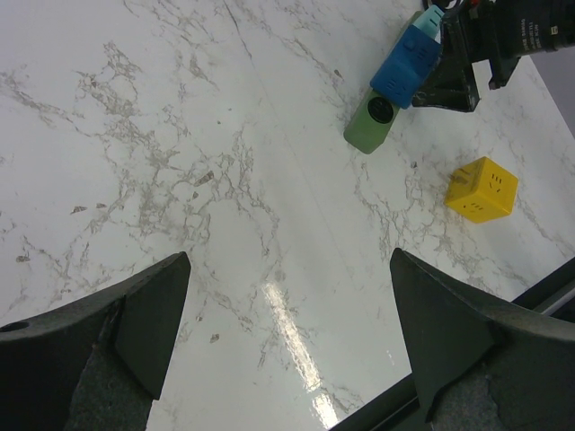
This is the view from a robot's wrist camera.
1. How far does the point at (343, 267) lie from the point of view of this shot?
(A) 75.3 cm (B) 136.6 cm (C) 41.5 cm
C
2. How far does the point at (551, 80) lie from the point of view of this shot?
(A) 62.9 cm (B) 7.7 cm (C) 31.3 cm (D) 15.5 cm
A
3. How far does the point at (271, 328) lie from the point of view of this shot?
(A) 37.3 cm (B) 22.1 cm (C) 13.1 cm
A
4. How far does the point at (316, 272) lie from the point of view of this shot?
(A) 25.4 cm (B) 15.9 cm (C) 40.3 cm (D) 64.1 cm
C
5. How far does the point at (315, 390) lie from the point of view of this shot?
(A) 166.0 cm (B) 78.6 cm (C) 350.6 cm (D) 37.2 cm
D
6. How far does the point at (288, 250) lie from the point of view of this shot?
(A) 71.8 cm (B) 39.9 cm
B
